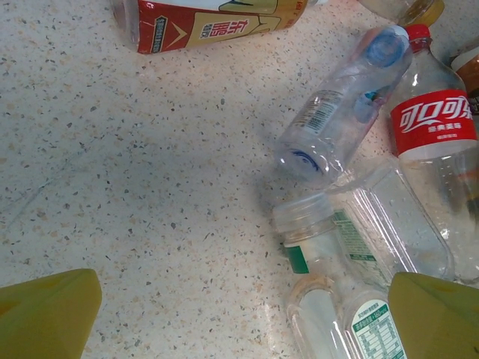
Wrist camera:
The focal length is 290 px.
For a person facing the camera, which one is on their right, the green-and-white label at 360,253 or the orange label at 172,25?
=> the orange label
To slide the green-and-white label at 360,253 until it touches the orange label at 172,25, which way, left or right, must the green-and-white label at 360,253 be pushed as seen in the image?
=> left
